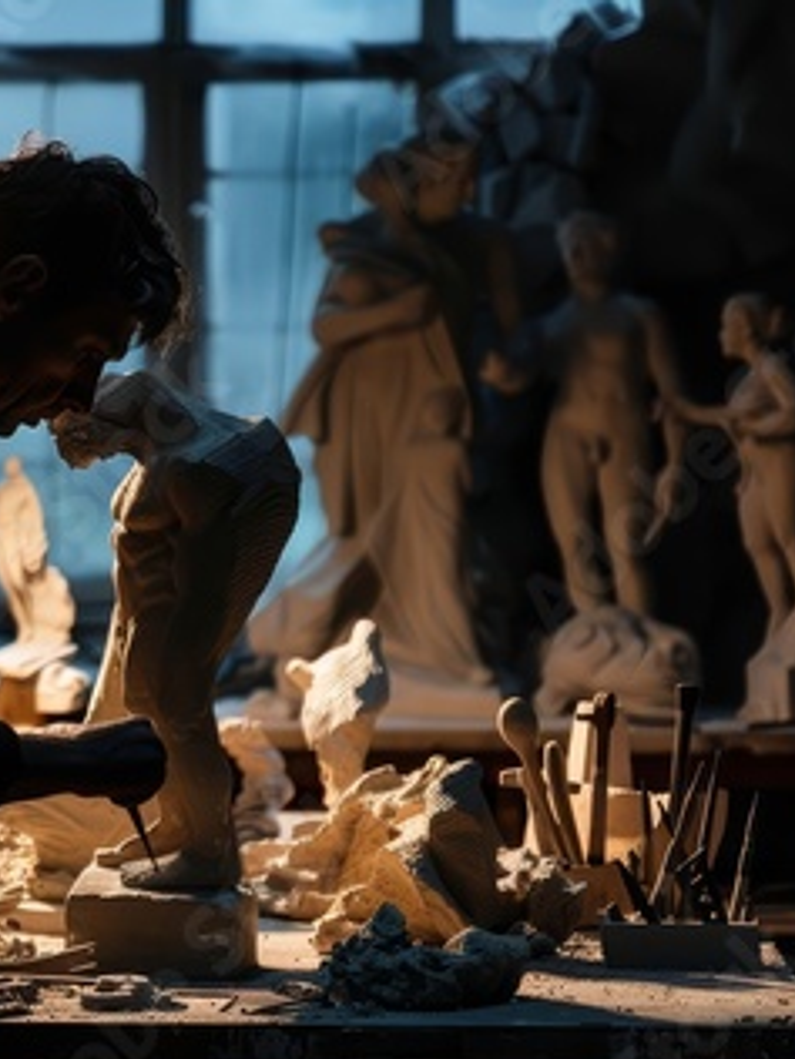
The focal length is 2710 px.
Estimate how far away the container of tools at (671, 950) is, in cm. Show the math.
Opposite edges: (600, 947), (761, 947)
Actual span parallel to the image plane: about 22.6 cm
Span in the image = 761 - 600 = 161 px
Distance = focal length * actual span / span in the image = 2710 * 22.6 / 161 = 380.4 cm
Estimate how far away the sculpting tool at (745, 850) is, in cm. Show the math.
Opposite edges: (755, 791), (742, 922)
Actual span parallel to the image plane: about 19.5 cm
Span in the image = sqrt((755 - 742)^2 + (922 - 791)^2) = 132 px
Distance = focal length * actual span / span in the image = 2710 * 19.5 / 132 = 400.3 cm
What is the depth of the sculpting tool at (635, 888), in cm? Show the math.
Opposite edges: (615, 860), (653, 923)
Actual span parallel to the image plane: about 10.7 cm
Span in the image = sqrt((653 - 615)^2 + (923 - 860)^2) = 74 px
Distance = focal length * actual span / span in the image = 2710 * 10.7 / 74 = 391.9 cm
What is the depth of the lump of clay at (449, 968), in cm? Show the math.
Opposite edges: (330, 950), (520, 984)
Actual span parallel to the image plane: about 25.2 cm
Span in the image = sqrt((520 - 330)^2 + (984 - 950)^2) = 193 px
Distance = focal length * actual span / span in the image = 2710 * 25.2 / 193 = 353.8 cm
